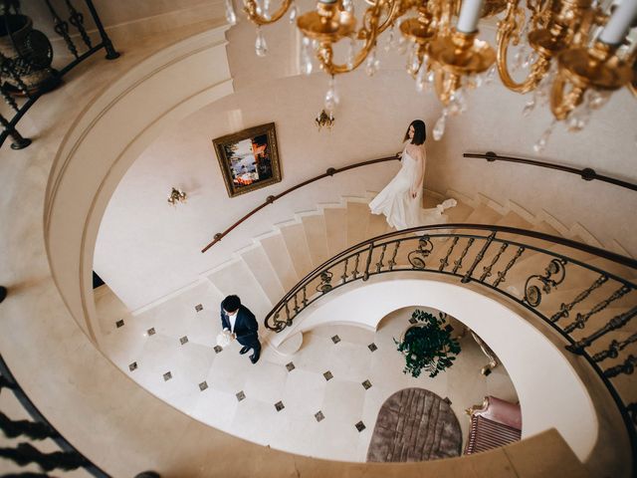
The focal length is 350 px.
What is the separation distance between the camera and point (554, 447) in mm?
2082

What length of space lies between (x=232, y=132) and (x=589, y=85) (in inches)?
208

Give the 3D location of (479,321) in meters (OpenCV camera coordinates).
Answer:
(2.01, 1.03, 4.44)

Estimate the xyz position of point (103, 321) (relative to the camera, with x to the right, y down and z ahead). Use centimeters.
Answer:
(-424, 162, 697)

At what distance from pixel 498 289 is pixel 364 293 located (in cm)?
222

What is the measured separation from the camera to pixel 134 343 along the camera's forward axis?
6.73 m

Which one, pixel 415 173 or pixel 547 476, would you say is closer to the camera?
pixel 547 476

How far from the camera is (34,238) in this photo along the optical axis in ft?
7.12

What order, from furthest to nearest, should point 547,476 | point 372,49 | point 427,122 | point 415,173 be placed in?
point 427,122
point 415,173
point 547,476
point 372,49

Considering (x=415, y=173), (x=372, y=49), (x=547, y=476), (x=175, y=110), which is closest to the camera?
(x=372, y=49)

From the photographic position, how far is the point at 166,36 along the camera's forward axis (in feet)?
11.2

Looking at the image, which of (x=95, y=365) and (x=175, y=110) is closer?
(x=95, y=365)

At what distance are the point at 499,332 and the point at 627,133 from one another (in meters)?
2.66

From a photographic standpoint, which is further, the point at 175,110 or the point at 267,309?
the point at 267,309

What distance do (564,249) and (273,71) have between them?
445cm

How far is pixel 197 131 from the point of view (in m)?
5.46

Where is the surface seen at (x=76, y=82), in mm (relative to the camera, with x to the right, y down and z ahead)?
(-2028, -1312, 2965)

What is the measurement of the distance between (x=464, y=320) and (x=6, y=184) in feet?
16.1

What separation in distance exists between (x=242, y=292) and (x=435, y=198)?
4269mm

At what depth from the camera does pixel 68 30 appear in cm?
308

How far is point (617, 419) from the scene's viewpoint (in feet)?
9.11

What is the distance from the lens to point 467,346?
685 centimetres

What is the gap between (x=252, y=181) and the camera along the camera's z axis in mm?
6520
